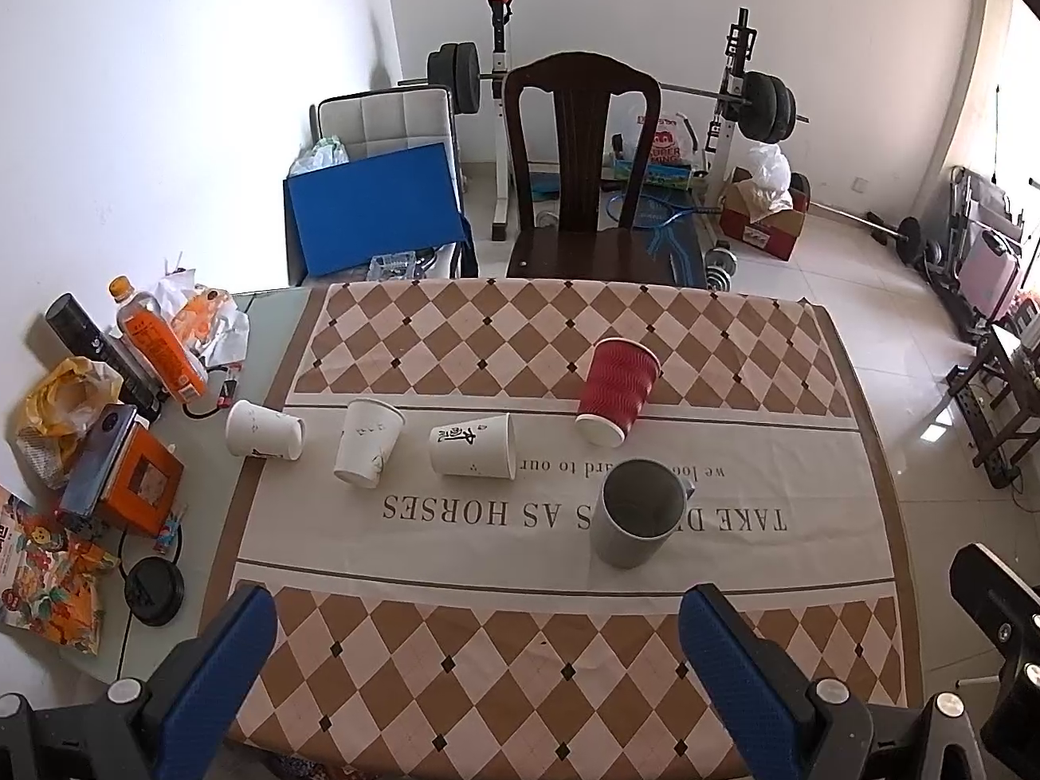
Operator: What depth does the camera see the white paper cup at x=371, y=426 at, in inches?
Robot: 22.0 in
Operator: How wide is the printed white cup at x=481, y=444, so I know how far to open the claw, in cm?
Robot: 6.1 cm
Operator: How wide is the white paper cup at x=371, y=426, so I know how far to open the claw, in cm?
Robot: 6.0 cm
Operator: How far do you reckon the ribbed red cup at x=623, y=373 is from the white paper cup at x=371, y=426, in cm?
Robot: 30.0 cm
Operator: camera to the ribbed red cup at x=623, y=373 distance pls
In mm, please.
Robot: 553 mm
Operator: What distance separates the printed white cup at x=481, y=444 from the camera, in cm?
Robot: 53.1 cm
